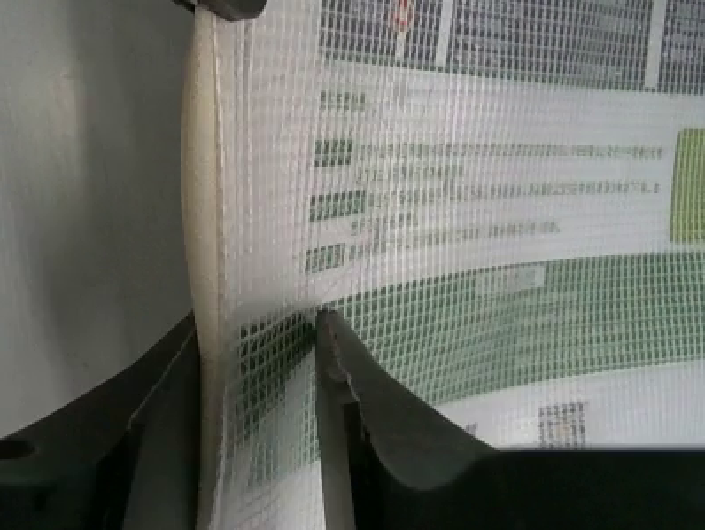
- distance camera point x=186, y=197
Measure in centimetres. Just the number.
= 13.6
- What depth would a depth sensor at the camera report for point x=124, y=195 in centimetres? Just the number.
= 16.3
- Does point x=245, y=220 or point x=144, y=420 sit farther from the camera?
= point x=245, y=220
- Estimate the camera's range to point x=535, y=527. Measure in centimetres. Just the number.
= 3.2
- Tell me the distance between point x=11, y=367 and point x=186, y=197. Measure in centimetres. Just the number.
= 6.5
